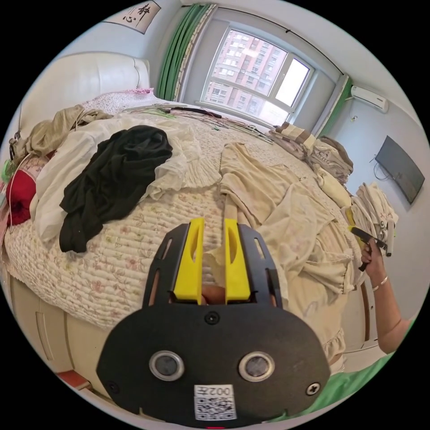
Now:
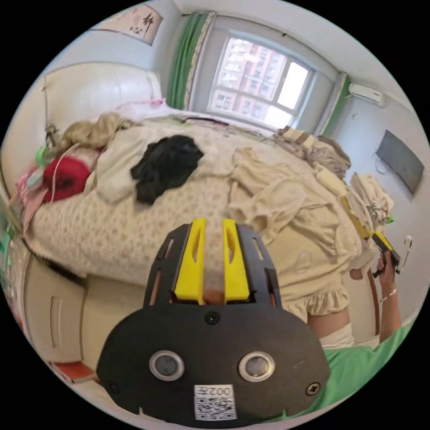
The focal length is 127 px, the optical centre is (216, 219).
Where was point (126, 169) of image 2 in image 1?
[62, 188]
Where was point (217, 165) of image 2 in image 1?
[192, 170]
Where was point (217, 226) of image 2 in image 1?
hidden
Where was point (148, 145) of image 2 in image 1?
[99, 145]
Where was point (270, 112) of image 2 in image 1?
[266, 108]
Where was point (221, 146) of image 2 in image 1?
[206, 141]
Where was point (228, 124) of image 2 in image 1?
[220, 117]
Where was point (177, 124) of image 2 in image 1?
[159, 114]
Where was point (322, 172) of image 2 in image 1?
[326, 178]
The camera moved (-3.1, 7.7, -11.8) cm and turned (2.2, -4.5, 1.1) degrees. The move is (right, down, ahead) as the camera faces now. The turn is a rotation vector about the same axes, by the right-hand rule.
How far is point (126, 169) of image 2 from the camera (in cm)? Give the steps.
In image 1: (62, 188)
Lens distortion: too large to triangulate
Depth by eye ~ 24.3 cm
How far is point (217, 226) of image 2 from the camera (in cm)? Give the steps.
In image 1: hidden, so can't triangulate
Depth by eye ~ 25.8 cm
